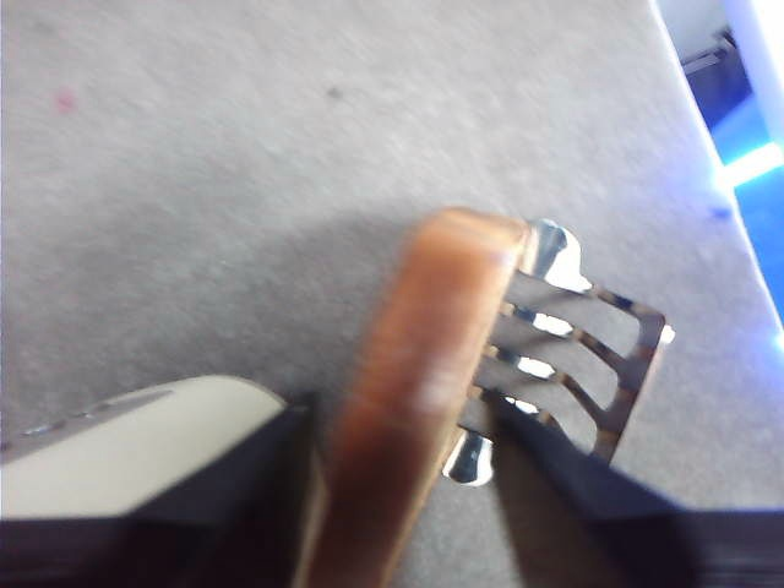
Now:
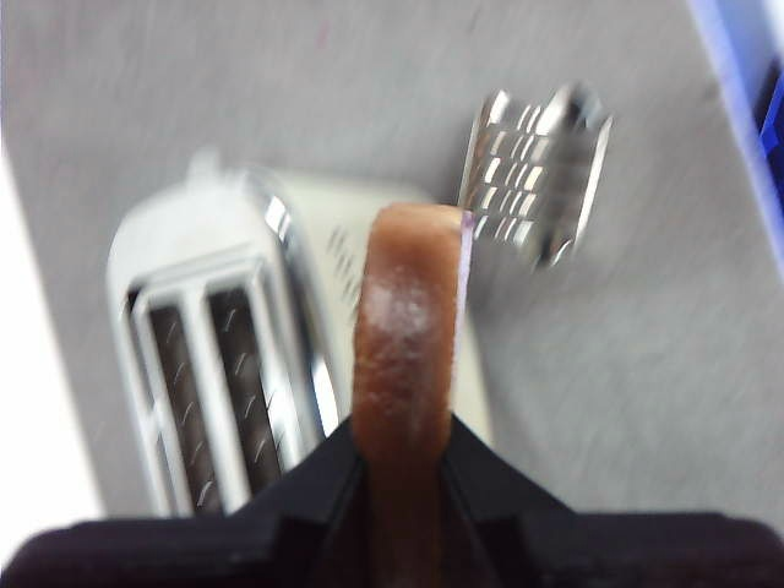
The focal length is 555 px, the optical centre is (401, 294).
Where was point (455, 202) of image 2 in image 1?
[325, 384]
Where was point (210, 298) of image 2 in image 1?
out of view
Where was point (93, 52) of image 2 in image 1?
out of view
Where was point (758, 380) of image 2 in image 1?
out of view
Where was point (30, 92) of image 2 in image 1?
out of view
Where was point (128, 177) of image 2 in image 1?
out of view
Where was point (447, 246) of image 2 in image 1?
moved
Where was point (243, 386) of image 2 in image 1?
out of view
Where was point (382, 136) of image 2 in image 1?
[187, 278]
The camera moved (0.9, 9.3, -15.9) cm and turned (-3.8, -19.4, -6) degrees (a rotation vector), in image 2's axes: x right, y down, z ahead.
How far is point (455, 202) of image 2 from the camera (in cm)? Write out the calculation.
Same point in image 1: (325, 384)
Lens distortion: small
Corrected for the turn = (325, 384) rotated by (3.8, 19.4, 6) degrees = (507, 348)
Parallax in y = 348 - 202 = 146 px
Pixels from centre = 348 - 294 = 54 px
Depth = (focal length * move down - pixels from centre * move ahead) / parallax = (555 * 9.3 - 54 * (-15.9)) / 146 = (5161.5 - (-858.6)) / 146 = 6020.1 / 146 = 41.2 cm
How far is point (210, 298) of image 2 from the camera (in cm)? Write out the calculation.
Same point in image 1: out of view, so can't triangulate
Depth: about 29.5 cm
